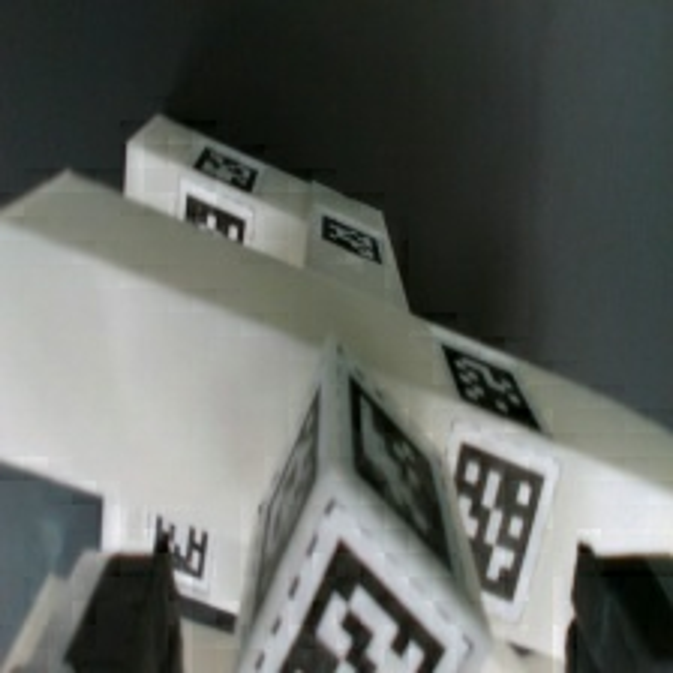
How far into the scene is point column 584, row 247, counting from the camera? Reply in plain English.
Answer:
About 20.4 centimetres.
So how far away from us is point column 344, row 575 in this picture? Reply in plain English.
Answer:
Around 7.6 centimetres.
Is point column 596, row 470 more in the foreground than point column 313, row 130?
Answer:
Yes.
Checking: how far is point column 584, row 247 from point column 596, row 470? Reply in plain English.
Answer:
Roughly 10.3 centimetres in a straight line.
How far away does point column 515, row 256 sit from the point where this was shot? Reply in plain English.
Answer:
The depth is 20.4 centimetres.
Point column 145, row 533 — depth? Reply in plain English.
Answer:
Looks like 19.7 centimetres.
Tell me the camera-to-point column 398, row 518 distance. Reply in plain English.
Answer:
Looks like 7.9 centimetres.
